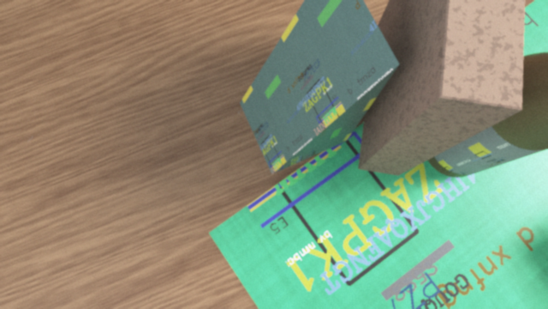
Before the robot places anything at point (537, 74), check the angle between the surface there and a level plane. 67°
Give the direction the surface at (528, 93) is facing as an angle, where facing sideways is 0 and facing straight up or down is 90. 23°
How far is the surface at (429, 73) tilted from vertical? 0°
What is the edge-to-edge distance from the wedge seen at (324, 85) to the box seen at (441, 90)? 1.3 cm
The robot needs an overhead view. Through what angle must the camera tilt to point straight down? 12°
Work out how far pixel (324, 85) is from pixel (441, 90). 8.8 cm
